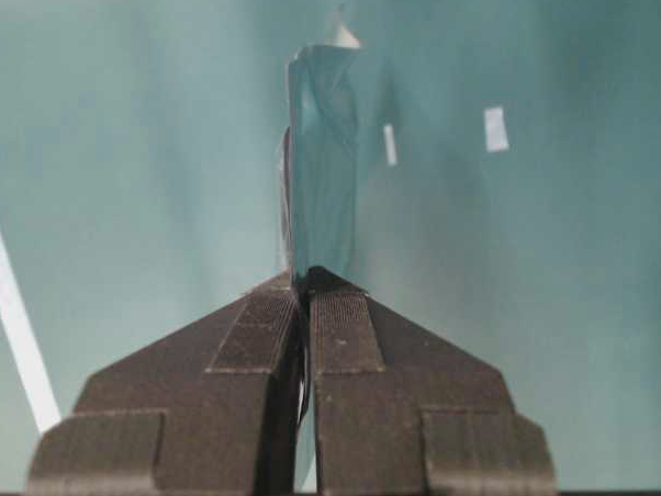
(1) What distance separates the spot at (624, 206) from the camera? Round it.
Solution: It's 0.32 metres away.
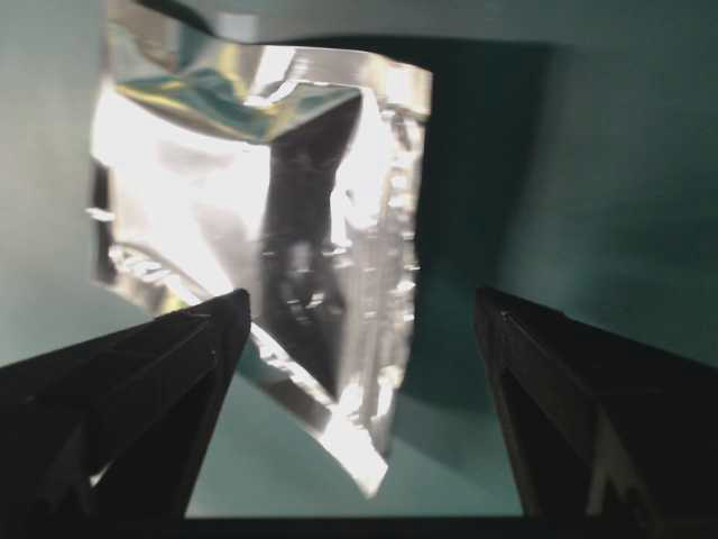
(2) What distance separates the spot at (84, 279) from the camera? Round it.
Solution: It's 0.36 metres away.
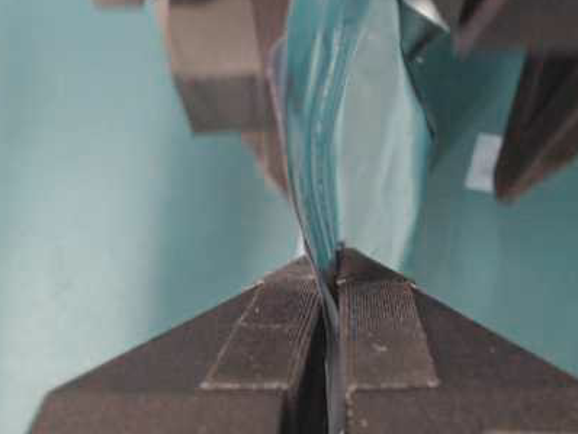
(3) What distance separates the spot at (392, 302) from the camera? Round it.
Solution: It's 0.12 metres away.
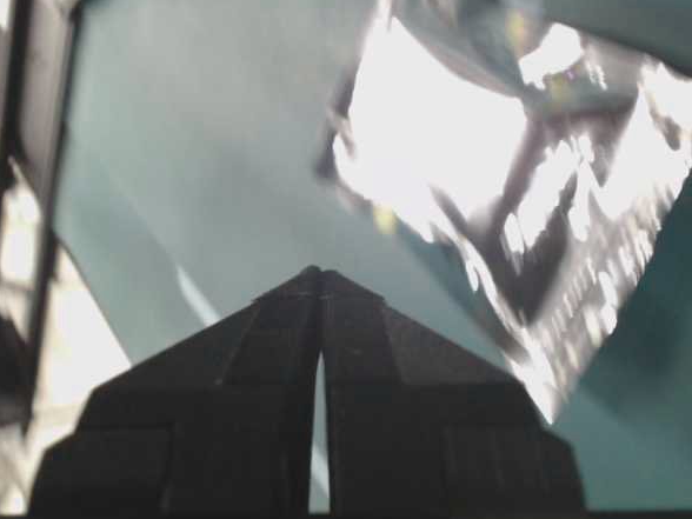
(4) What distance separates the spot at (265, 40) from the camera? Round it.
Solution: It's 0.44 metres away.
